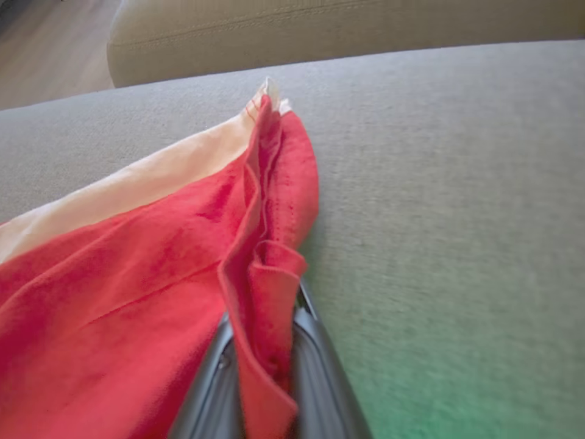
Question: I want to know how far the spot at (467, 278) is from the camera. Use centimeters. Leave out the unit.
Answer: 10.3

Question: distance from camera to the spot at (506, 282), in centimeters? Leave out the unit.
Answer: 9.9

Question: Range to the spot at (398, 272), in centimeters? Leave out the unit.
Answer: 11.0

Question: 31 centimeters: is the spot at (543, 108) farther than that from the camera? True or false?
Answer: false

